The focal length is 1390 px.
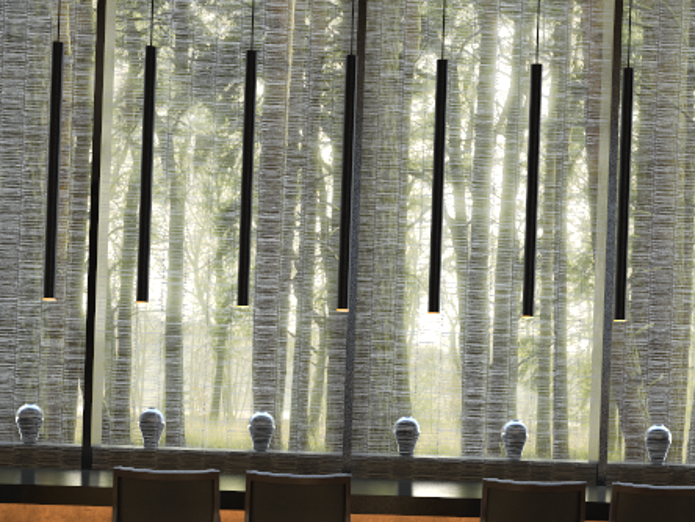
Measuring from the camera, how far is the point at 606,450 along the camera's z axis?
7.99 metres

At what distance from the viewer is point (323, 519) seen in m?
6.03

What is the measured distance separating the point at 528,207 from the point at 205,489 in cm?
217

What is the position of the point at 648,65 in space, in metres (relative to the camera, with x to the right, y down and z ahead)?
(4.63, -2.98, 21.38)

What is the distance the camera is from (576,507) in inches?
237

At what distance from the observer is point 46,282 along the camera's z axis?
6882 millimetres

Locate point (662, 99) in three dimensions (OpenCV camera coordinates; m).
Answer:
(1.87, -0.95, 8.22)

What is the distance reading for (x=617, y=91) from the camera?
8.16 meters

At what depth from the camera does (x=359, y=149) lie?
26.7ft

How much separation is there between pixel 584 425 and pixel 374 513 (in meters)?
15.0

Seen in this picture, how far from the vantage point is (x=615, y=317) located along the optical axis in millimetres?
6880

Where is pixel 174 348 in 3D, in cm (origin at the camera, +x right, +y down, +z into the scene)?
(-260, 134, 2102)

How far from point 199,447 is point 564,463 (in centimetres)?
214

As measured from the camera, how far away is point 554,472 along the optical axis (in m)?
8.05

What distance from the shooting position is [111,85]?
8448 millimetres
